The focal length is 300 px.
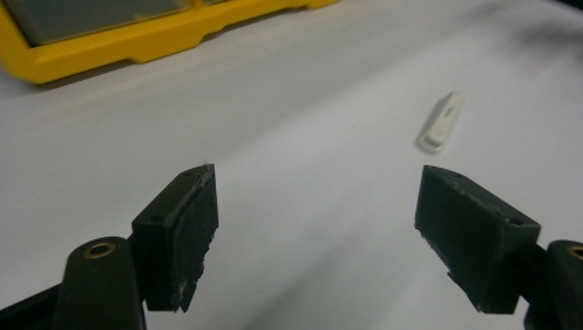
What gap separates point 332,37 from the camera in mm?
302

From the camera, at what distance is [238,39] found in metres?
0.28

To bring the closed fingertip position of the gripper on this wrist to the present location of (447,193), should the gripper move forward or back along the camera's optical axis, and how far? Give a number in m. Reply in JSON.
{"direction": "back", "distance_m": 0.027}

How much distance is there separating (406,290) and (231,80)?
0.19 metres

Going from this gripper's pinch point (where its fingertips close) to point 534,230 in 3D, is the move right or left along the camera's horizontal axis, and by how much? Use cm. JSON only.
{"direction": "right", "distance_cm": 4.5}

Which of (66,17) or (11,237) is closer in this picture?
(11,237)

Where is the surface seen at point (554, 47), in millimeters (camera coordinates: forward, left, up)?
(353, -313, 140)

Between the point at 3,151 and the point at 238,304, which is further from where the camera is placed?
the point at 3,151

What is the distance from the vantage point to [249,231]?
16.8 centimetres

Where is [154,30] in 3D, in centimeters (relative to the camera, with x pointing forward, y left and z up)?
(23.0, 10.6, 10.4)

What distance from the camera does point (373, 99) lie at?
0.25 meters

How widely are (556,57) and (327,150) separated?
326mm

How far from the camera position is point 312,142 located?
0.21 metres

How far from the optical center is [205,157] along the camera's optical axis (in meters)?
0.19

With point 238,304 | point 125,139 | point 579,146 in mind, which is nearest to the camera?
point 238,304

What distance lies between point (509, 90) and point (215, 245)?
304 millimetres

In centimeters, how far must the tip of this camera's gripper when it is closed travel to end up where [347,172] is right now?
9.2

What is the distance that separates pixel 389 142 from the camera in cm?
22.3

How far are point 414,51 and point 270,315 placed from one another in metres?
0.28

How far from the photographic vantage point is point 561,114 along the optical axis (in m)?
0.27

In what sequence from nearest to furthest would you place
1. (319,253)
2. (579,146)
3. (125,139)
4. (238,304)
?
(238,304) < (319,253) < (125,139) < (579,146)

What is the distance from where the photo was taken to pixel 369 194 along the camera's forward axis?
192 mm

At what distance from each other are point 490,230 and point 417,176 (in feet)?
0.47

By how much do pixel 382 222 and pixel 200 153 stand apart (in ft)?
0.41

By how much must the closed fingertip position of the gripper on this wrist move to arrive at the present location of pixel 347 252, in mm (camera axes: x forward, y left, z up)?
(54, -22, -41)

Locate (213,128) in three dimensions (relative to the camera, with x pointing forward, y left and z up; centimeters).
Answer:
(21.0, 5.5, 2.6)

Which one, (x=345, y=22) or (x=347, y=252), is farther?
(x=345, y=22)
